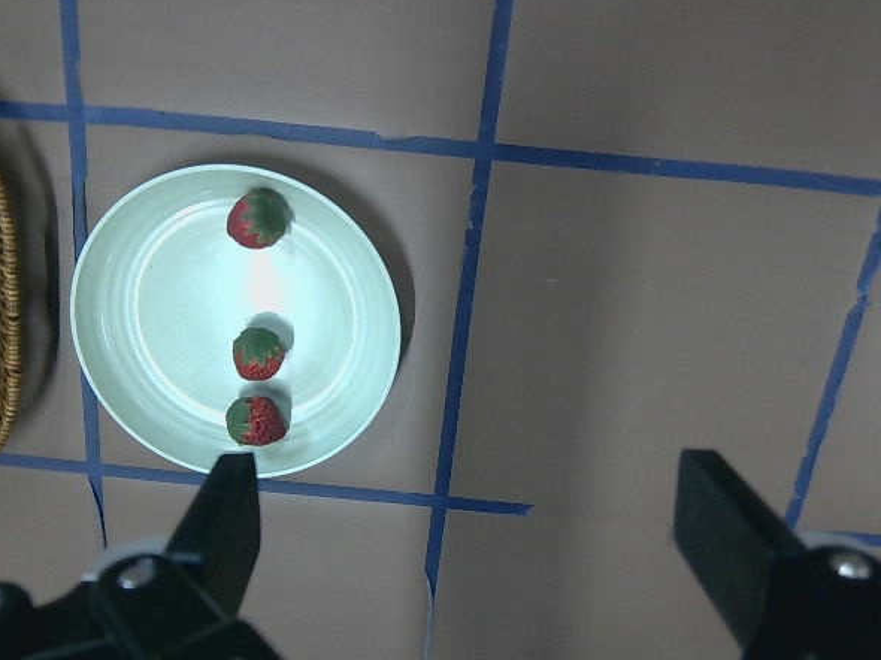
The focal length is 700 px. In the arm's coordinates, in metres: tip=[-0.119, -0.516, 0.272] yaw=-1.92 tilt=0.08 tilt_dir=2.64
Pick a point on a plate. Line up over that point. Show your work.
Plate: pixel (165, 317)
Where the gripper would land: (449, 235)
Offset right in the picture ≈ -0.178 m
Offset up in the picture ≈ -0.049 m
Picture right, in the arm's axes = (cos(yaw), sin(yaw)) = (cos(-1.92), sin(-1.92)) = (-0.342, -0.940)
Picture up, in the arm's axes = (-sin(yaw), cos(yaw)) = (0.940, -0.342)
Move = offset right × picture right + offset up × picture up = -0.178 × (-0.342, -0.940) + (-0.049) × (0.940, -0.342) = (0.015, 0.184) m
New position = tip + move = (-0.119, -0.516) + (0.015, 0.184) = (-0.104, -0.332) m
Length of the move = √(0.015² + 0.184²) = 0.185 m
Lined up already (within 0.02 m)? 0.185 ≥ 0.02, so no
